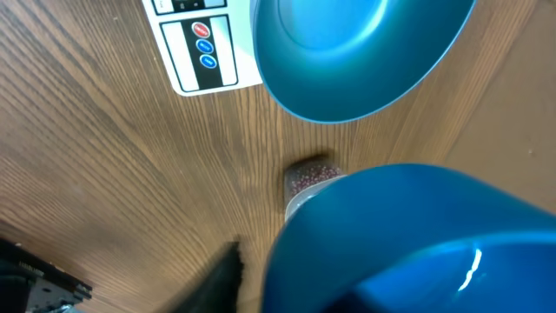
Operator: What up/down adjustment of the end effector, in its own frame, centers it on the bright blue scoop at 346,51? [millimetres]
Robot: Shift 44 millimetres up.
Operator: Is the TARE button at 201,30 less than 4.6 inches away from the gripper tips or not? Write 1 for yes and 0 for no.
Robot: 0
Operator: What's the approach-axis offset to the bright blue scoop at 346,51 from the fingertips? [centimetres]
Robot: 21.5 centimetres from the fingertips.
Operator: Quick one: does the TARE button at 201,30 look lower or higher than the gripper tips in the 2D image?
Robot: The TARE button at 201,30 is higher in the 2D image.
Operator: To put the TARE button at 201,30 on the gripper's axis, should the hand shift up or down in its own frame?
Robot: Go up.
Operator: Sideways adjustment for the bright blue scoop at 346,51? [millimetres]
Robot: My estimate is 64 millimetres to the right.
